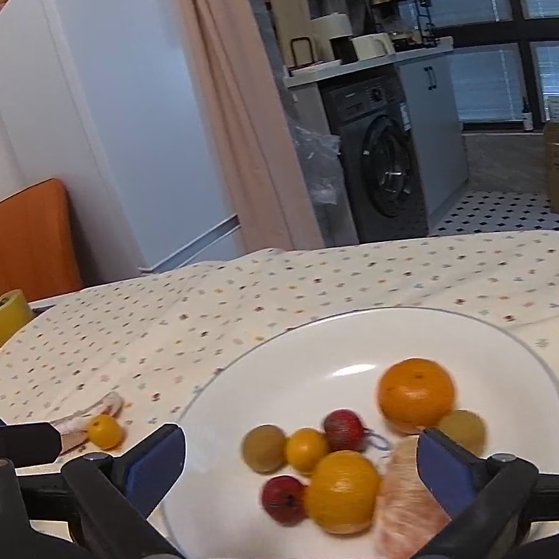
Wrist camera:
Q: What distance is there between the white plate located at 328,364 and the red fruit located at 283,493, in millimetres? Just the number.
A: 103
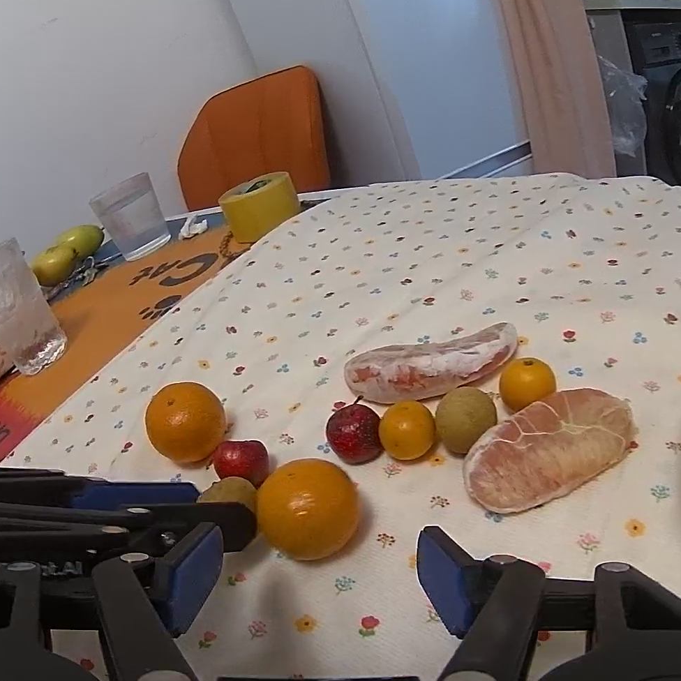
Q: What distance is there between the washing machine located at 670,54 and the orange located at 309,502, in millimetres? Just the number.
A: 1750
